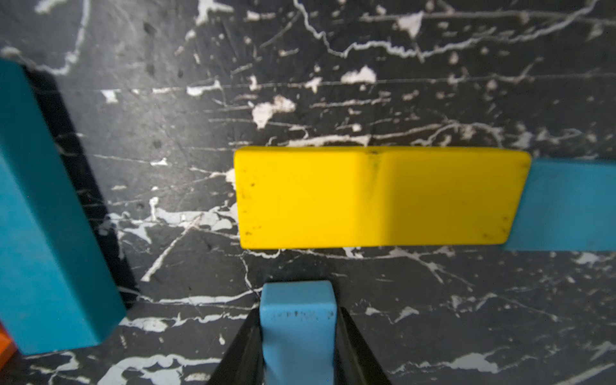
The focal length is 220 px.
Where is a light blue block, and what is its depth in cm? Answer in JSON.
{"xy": [298, 308], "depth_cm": 7.5}
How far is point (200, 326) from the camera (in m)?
0.10
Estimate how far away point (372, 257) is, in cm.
9.0
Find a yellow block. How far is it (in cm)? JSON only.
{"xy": [323, 197], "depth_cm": 6.6}
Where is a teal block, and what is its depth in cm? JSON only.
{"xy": [63, 309], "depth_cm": 7.4}
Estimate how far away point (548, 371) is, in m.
0.12
